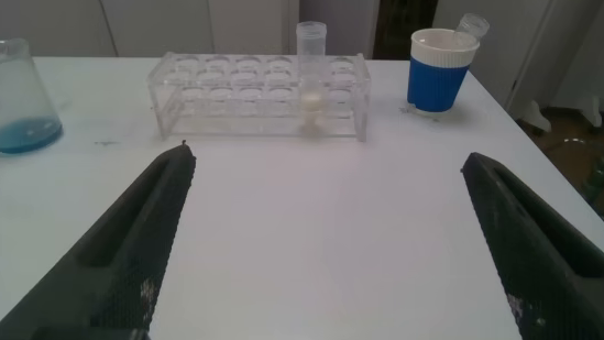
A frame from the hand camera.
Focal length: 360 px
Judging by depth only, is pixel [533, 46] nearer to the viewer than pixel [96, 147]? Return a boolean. false
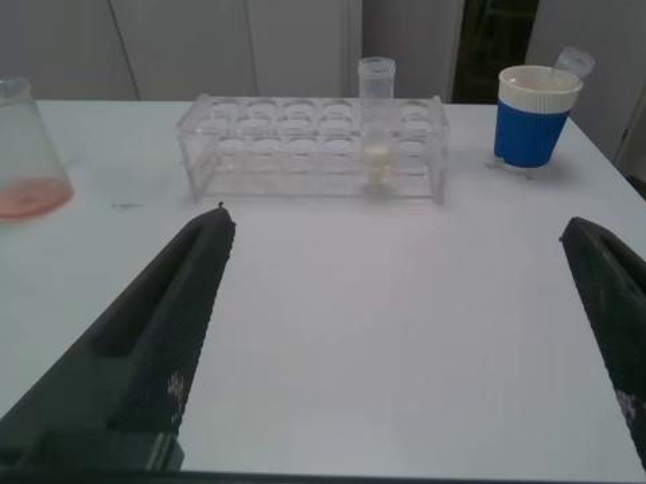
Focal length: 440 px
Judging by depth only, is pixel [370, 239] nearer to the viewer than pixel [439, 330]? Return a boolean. false
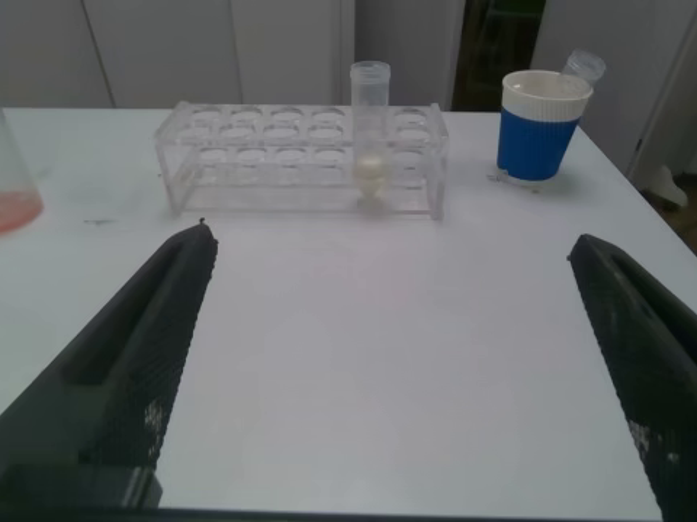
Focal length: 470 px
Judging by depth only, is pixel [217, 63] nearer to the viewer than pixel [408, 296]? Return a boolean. false
